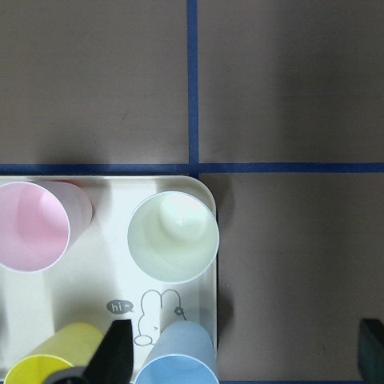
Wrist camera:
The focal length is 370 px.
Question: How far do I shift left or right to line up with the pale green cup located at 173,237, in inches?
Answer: left 2.5 inches

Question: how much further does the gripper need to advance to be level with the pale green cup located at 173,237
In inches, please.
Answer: 8.9 inches

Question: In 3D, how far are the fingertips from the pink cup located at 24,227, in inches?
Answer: 10.8 inches

